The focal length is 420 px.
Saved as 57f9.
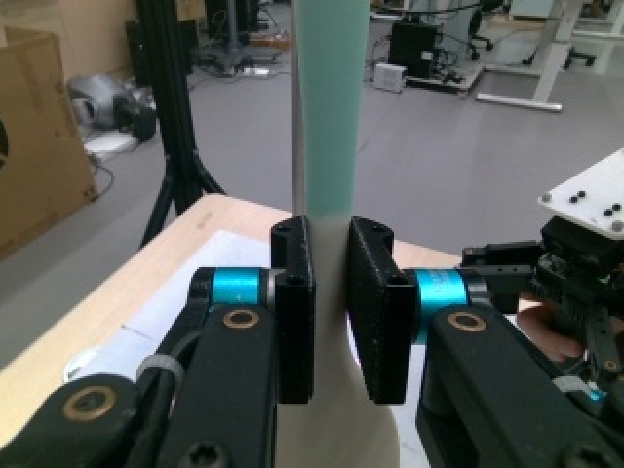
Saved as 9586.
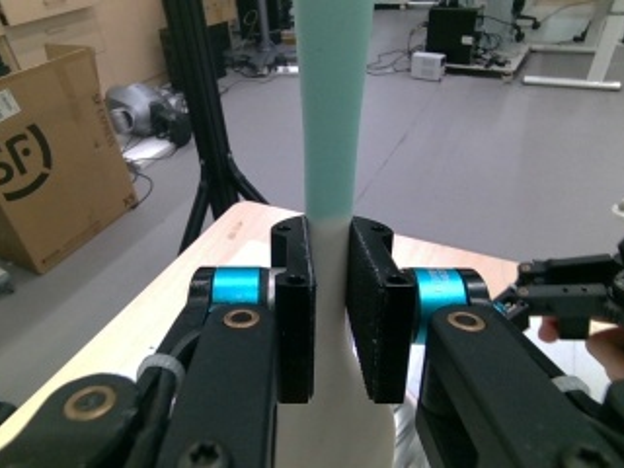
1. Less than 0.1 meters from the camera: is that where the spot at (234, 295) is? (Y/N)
Y
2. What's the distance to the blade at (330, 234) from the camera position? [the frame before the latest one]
0.10 meters
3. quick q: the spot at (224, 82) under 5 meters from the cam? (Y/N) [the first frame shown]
Y
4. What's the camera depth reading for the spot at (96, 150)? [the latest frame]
1.61 meters
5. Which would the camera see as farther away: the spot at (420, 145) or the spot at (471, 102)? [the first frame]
the spot at (471, 102)
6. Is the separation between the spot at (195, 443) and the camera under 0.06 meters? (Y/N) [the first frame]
Y
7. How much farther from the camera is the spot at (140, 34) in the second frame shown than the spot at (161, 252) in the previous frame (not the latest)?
2.22 meters
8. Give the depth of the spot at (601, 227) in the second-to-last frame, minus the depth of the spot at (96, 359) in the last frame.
-0.16 meters
